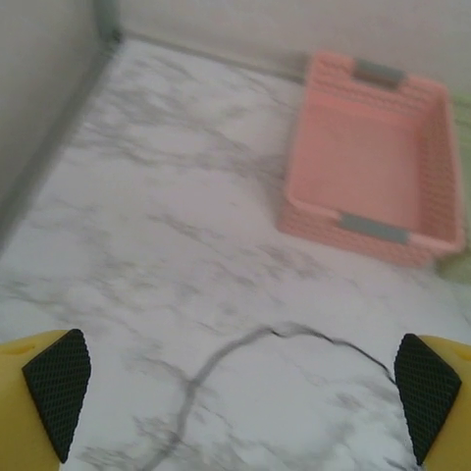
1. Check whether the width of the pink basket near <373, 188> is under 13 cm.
nope
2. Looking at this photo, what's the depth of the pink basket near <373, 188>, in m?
approximately 0.552 m
